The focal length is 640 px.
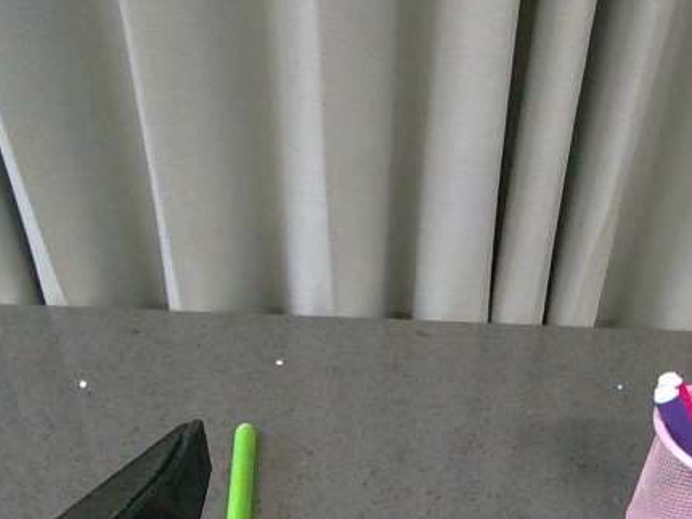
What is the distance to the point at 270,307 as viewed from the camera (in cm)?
70.6

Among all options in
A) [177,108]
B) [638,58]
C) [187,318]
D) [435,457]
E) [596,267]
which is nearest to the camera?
[435,457]

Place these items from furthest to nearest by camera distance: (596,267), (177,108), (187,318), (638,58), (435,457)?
(187,318)
(596,267)
(177,108)
(638,58)
(435,457)

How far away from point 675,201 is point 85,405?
571 mm

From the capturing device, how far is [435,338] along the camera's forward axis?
630 millimetres

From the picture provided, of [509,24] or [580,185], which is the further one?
[580,185]

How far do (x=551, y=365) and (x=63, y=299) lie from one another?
490mm

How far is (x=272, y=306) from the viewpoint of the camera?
705mm

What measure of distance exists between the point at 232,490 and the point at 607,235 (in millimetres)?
407

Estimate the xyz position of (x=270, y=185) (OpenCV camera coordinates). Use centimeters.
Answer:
(-7.2, -7.1, 64.2)

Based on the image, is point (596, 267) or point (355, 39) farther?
point (596, 267)

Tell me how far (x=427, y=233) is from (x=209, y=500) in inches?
12.54

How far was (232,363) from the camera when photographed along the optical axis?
59.0cm

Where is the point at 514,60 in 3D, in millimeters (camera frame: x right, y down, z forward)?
(145, -170, 553)

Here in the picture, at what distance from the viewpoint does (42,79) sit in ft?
1.88

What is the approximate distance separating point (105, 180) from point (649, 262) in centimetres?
55.3

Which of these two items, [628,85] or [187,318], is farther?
[187,318]

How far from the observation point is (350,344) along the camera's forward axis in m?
0.62

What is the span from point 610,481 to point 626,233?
0.908ft

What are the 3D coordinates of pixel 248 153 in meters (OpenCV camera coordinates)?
(-0.090, -0.098, 0.621)

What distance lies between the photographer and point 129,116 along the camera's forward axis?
1.973 feet

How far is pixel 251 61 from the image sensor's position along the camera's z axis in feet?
1.91

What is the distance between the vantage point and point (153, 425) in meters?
0.51
